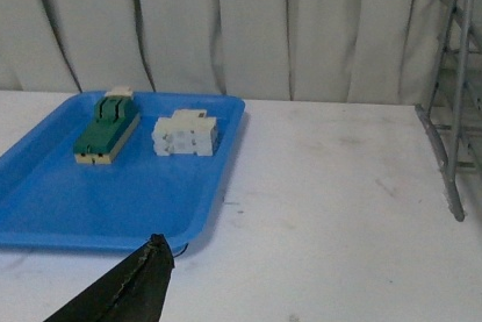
Let's figure out how wide the green-and-cream block at (x=107, y=127) is. -> 5.4 cm.
Tell me if the white terminal block at (x=185, y=135) would slide into a 10 cm opening without touching the sides. -> Yes.
The rack vs the green-and-cream block at (x=107, y=127), which is nearer the lens? -> The rack.
What depth would a depth sensor at the camera report for the blue tray? -> 52.8 cm.
Length of the straight line joining the white terminal block at (x=185, y=135) and the blue tray at (x=44, y=197)? -> 17.5 cm.
